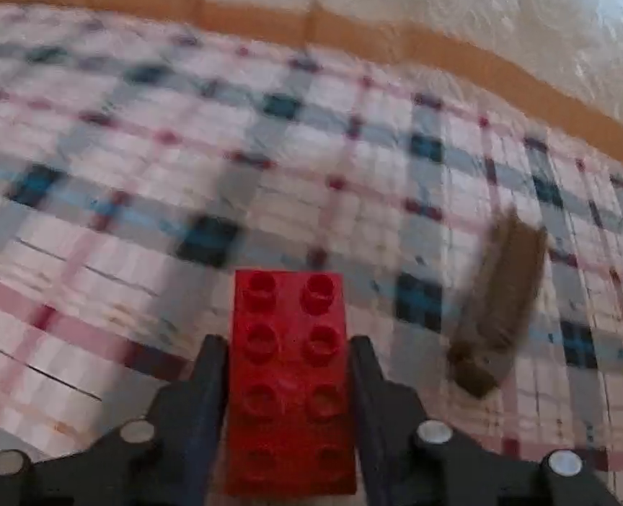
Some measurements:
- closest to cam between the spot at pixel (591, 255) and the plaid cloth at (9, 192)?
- the plaid cloth at (9, 192)
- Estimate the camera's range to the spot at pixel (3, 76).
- 8.2 in
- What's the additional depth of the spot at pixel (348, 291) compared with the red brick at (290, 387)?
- 2.3 in
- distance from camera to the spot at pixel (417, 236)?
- 7.5 in
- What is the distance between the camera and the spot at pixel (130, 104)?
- 8.3 in
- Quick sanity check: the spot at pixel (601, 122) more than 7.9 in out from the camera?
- yes
